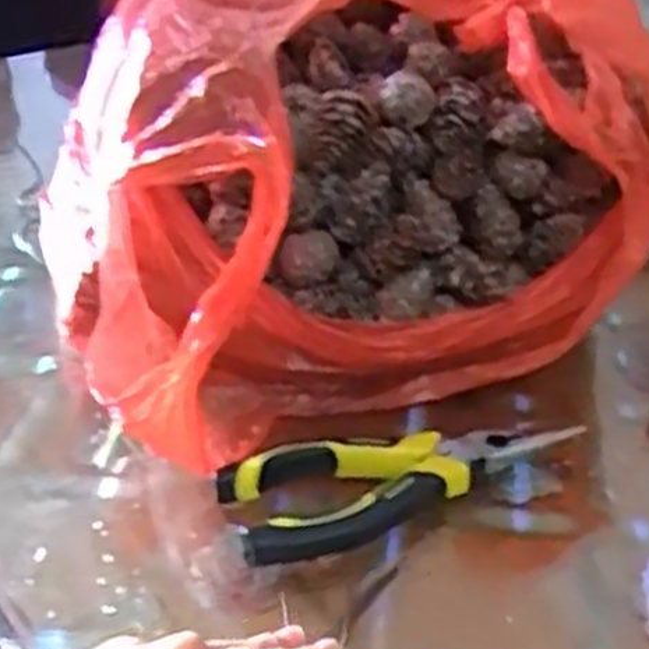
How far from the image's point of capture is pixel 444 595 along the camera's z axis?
39.5 centimetres

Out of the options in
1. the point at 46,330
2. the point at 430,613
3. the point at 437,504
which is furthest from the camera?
the point at 46,330

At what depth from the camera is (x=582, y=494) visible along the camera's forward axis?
44.9cm

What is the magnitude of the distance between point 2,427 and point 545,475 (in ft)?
0.784

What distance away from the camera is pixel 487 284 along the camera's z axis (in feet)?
1.537

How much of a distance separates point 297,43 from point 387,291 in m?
0.150

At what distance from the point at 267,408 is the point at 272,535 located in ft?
0.297

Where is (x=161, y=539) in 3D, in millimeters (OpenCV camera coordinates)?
(-64, 84, 424)

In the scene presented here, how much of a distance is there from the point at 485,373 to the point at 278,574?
13.3cm

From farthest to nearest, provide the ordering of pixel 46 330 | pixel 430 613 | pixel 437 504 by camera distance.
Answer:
1. pixel 46 330
2. pixel 437 504
3. pixel 430 613

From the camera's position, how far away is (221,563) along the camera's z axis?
1.343ft

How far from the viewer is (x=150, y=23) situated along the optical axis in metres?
0.504

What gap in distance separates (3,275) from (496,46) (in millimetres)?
285

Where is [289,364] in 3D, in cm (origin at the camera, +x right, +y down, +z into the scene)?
(-1.6, 1.8, 48.7)

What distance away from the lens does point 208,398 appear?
0.465 meters

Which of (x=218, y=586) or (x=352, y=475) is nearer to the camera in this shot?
(x=218, y=586)

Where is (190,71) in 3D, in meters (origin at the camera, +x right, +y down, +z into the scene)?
(-0.057, -0.108, 0.466)

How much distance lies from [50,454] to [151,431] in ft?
0.182

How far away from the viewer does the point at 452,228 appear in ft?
1.540

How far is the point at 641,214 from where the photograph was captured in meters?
0.468

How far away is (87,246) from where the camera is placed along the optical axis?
50.1 centimetres

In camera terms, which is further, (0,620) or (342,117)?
(342,117)
